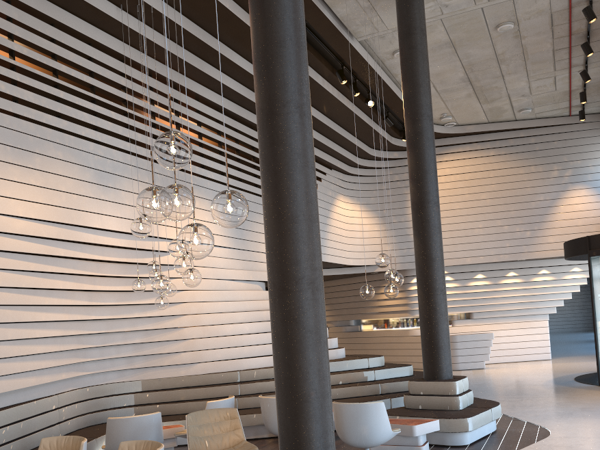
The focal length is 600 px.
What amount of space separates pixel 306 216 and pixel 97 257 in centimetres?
422

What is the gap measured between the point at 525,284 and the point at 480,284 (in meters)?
1.23

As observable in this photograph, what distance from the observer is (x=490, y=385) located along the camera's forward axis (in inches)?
473

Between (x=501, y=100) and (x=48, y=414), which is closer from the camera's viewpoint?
(x=48, y=414)

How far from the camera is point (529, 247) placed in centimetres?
1532

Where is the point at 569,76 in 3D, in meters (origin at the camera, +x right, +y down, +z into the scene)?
(5.45, -2.97, 12.85)

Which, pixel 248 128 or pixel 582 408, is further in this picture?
pixel 248 128

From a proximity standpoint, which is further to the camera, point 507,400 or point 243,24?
point 507,400

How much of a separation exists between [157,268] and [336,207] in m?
8.38

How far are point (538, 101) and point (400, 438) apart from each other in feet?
33.3

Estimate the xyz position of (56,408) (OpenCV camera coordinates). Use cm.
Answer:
(-300, 225, 714)

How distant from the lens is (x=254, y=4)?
4.21 metres

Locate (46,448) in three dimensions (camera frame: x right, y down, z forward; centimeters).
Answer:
(-219, 192, 495)

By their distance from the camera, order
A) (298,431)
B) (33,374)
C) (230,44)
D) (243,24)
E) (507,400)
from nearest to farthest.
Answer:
(298,431)
(33,374)
(243,24)
(230,44)
(507,400)

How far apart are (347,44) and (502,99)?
17.5 ft

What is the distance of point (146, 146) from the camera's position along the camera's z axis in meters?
8.46

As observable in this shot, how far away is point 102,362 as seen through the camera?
8054 mm

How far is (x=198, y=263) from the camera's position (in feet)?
29.9

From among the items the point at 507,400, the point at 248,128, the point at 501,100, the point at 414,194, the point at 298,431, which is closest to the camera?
the point at 298,431

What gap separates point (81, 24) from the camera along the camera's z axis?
24.7 feet

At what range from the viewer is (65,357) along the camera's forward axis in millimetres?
7217

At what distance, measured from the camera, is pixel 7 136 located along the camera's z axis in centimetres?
623

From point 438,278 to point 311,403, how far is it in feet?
14.8
